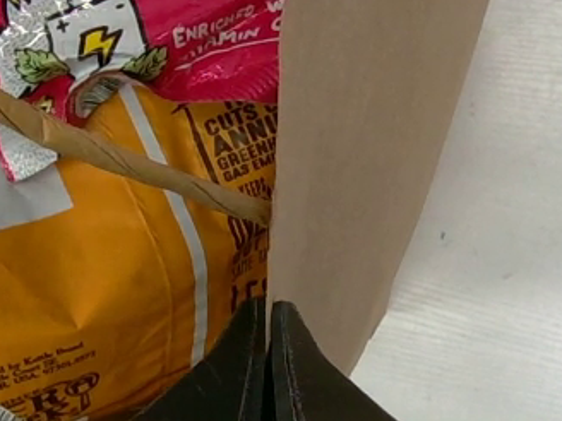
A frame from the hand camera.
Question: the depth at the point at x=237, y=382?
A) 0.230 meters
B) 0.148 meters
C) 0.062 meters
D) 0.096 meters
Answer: D

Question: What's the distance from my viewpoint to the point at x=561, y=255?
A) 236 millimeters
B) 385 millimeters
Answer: B

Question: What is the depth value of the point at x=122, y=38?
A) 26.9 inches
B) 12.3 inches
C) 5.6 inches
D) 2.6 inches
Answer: C

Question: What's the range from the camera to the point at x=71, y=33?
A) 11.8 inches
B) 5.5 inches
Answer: B

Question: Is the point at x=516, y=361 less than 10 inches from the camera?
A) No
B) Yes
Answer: A

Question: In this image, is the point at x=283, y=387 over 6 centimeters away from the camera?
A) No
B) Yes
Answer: B

